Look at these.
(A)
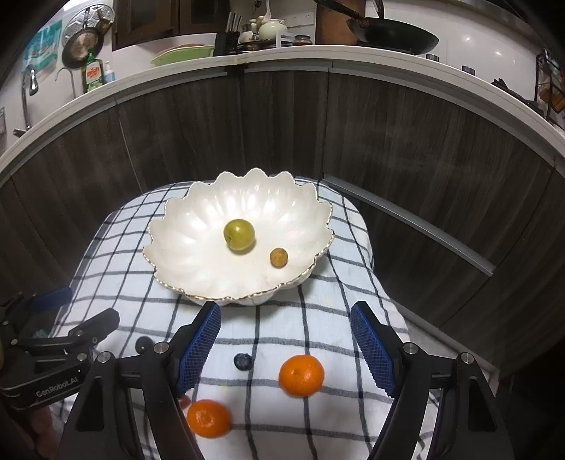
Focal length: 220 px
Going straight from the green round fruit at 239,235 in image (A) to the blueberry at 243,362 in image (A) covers one hundred eighty millimetres.
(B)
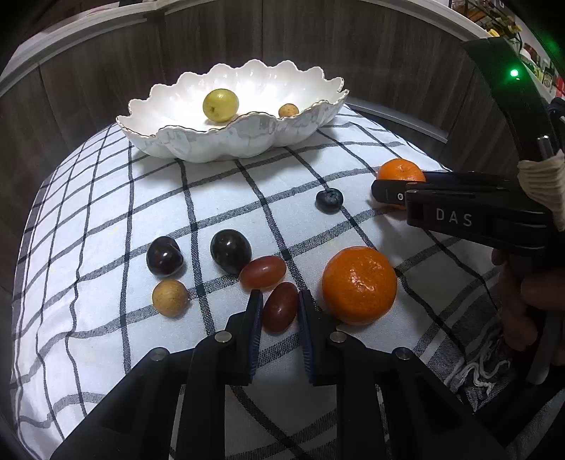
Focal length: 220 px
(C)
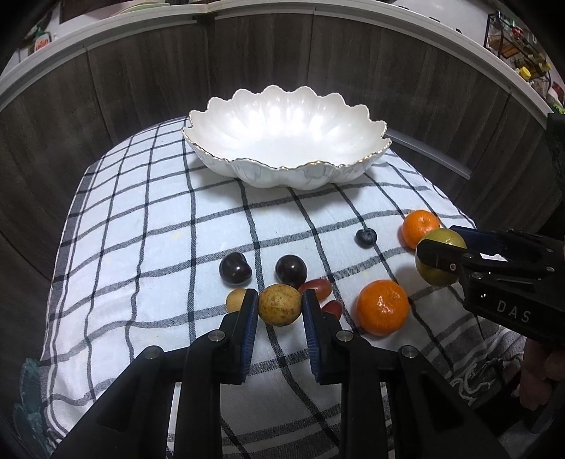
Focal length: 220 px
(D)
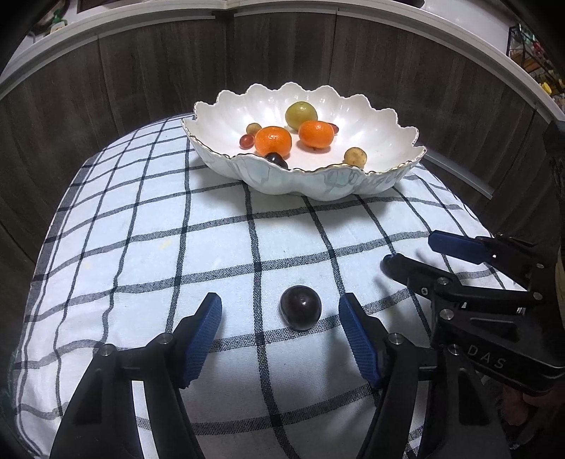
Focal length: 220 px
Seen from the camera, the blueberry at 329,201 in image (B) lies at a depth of one hundred sixty-four millimetres.
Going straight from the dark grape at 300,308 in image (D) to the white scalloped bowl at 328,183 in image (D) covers eighty-nine millimetres.
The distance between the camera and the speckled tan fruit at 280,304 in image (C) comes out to one hundred twelve millimetres.
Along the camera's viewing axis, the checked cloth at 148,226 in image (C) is two hundred sixteen millimetres out.
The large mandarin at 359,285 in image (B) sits one hundred two millimetres from the camera.
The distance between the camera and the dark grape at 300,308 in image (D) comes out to one hundred twenty-two millimetres.
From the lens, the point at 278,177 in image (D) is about one hundred fifty-three millimetres away.
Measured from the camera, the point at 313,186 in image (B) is one hundred eighty-nine millimetres away.
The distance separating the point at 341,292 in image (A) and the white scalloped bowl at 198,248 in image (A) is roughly two hundred thirty-eight millimetres.
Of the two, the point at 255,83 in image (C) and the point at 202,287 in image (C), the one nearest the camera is the point at 202,287 in image (C).
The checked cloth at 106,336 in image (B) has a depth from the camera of one hundred three millimetres.
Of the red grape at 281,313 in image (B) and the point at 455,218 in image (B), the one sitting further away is the red grape at 281,313 in image (B).
